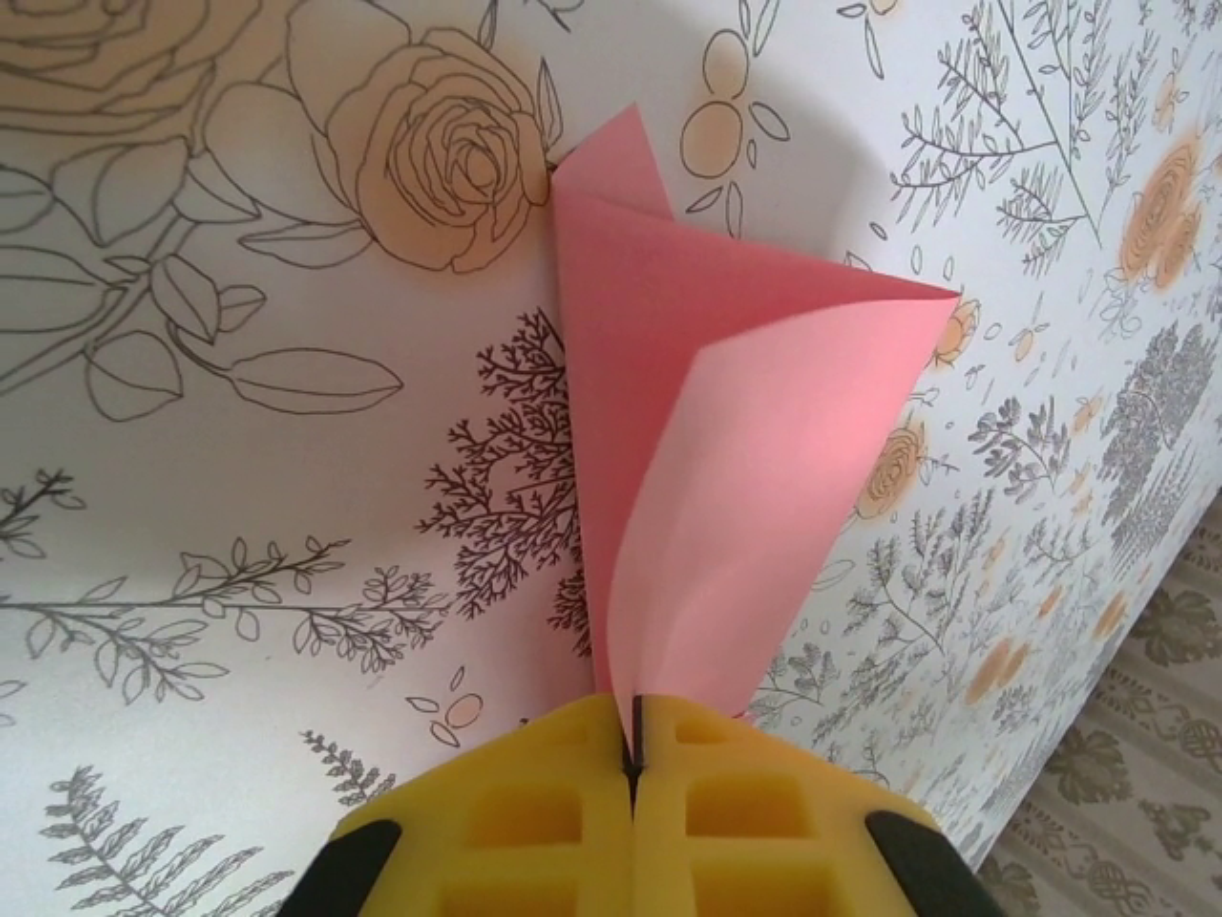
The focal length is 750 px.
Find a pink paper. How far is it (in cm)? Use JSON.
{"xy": [711, 342], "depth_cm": 10.3}
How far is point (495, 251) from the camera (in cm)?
9.6
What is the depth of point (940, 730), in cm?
34.9
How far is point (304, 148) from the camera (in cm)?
7.7
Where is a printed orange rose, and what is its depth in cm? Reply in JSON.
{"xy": [898, 467], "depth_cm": 19.9}
